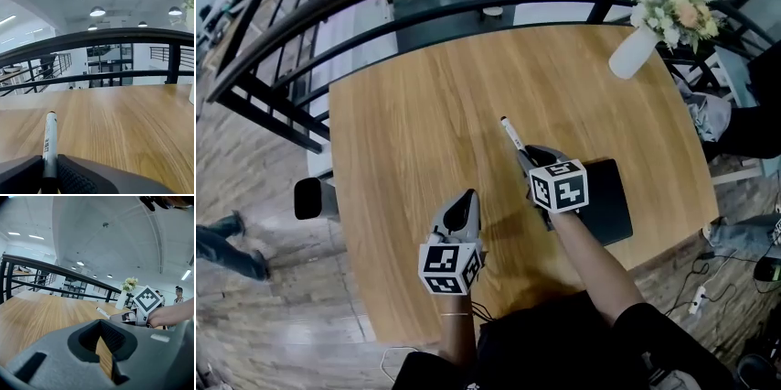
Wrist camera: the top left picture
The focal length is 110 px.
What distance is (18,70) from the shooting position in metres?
1.866

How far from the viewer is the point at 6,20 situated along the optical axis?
282.3cm

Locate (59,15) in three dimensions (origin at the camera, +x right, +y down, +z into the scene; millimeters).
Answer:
(-1167, -3205, 3496)

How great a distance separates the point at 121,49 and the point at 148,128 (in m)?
6.904

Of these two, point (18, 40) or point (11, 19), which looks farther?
point (18, 40)

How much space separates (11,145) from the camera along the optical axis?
0.170 metres

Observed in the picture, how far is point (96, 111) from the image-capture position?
0.318m

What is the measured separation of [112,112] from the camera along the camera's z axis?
1.022ft

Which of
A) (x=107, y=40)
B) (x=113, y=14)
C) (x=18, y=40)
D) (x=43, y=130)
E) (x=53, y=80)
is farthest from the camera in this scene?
(x=113, y=14)

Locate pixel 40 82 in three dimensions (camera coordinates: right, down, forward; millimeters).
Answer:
(-345, -96, 613)

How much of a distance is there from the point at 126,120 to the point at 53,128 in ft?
0.651

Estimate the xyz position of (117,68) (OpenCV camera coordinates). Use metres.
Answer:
(1.322, -1.745, 7.043)

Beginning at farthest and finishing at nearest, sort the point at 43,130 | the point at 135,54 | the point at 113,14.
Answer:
the point at 135,54
the point at 113,14
the point at 43,130

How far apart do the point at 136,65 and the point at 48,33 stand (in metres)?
4.970

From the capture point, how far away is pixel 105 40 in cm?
54.2

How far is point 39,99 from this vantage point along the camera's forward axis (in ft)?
1.313

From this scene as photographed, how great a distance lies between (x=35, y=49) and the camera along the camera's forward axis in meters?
0.494

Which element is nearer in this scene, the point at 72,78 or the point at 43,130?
the point at 43,130

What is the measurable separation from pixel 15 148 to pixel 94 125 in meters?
0.189

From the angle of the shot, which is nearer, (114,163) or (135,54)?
(114,163)

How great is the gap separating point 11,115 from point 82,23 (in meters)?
6.101

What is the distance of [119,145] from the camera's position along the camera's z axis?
204 millimetres

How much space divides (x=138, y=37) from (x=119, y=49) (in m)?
6.493
